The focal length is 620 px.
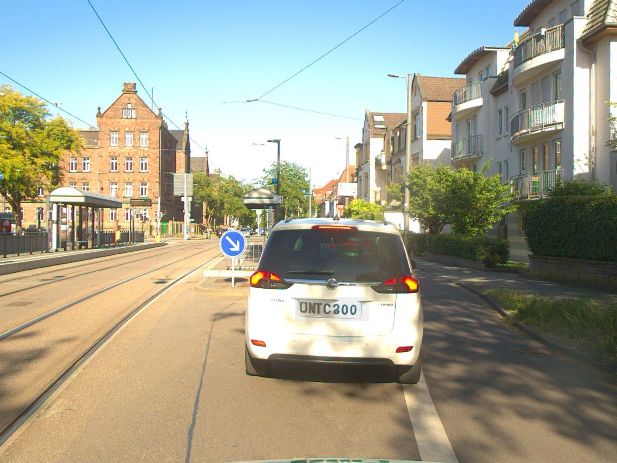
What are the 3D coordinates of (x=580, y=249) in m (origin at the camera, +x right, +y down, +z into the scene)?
(7.13, 0.46, 16.35)

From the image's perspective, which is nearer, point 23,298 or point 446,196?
point 23,298

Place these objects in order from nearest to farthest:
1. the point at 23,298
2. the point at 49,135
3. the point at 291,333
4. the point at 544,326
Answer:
the point at 291,333, the point at 544,326, the point at 23,298, the point at 49,135

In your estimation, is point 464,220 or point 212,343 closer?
point 212,343

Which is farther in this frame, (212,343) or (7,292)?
(7,292)

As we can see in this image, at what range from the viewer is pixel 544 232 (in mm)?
18269

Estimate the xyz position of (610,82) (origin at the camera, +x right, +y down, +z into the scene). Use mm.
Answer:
(11515, -5412, 23754)

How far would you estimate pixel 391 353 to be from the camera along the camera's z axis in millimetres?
5765

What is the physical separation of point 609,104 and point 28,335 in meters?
19.7

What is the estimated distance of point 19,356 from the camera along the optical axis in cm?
746

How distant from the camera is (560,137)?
26.3 m

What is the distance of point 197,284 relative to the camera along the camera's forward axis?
1663cm

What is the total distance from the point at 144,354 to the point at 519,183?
943 inches

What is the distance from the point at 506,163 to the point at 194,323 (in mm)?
27014

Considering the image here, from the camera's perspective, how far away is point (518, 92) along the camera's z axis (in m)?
30.5

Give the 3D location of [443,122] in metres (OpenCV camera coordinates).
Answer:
(10.83, -8.30, 49.96)

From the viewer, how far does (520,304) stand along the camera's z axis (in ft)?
36.2

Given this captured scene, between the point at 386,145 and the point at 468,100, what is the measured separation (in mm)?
30031

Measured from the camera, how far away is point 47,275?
66.8 feet

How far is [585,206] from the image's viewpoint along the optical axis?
52.5 ft

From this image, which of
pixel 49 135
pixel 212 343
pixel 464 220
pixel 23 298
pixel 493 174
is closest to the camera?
pixel 212 343

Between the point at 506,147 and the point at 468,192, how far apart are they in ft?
19.9

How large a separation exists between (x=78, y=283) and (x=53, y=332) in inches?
332
